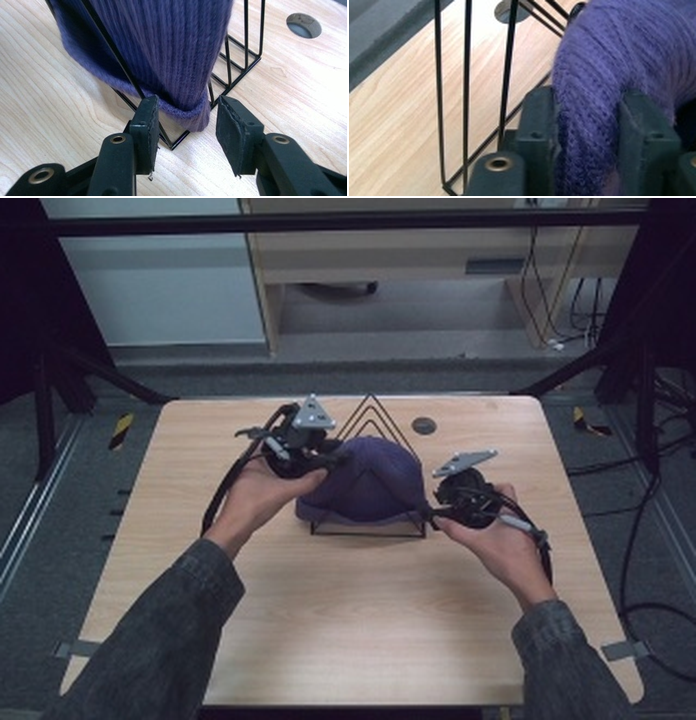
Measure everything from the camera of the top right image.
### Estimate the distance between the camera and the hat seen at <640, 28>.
11.0 cm.

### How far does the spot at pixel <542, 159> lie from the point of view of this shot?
7.5 cm.

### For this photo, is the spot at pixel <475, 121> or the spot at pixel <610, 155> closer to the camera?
The spot at pixel <610, 155>.

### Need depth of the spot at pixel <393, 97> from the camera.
36.3 cm.

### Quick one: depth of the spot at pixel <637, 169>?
7.6 cm.

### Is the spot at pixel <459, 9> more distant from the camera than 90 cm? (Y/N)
N.

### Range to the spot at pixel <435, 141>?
32.1 cm.

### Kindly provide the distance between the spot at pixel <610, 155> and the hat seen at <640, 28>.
4.8 cm.

